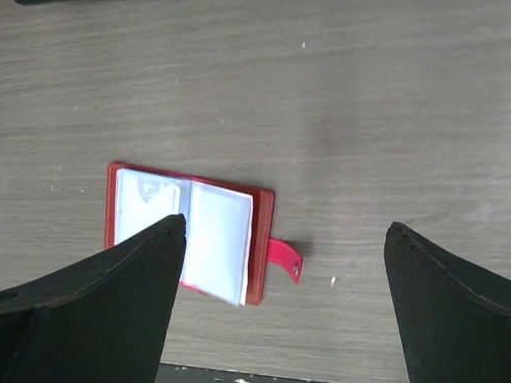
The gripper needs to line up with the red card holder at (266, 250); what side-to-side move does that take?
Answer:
Left 17 mm.
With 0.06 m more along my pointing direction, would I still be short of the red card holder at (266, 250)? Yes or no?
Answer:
Yes.
